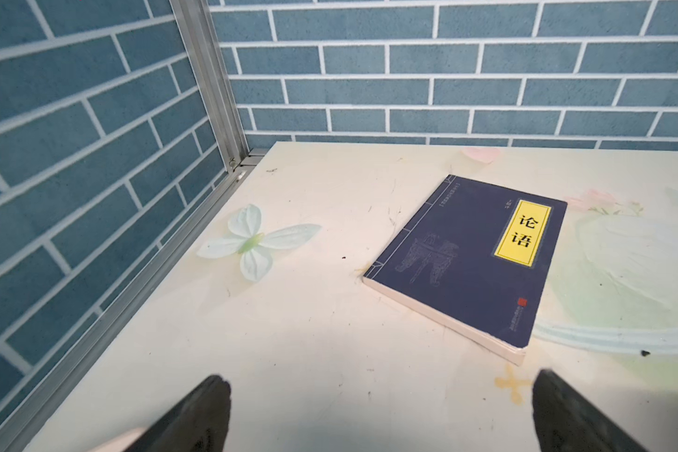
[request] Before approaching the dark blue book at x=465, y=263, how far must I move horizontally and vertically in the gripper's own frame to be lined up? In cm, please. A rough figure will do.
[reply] right by 7 cm, down by 8 cm
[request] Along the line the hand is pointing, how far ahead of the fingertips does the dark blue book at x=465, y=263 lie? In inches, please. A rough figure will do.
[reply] about 6 in
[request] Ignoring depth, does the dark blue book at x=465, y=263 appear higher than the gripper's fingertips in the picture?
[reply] yes
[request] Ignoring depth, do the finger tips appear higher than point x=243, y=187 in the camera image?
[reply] no
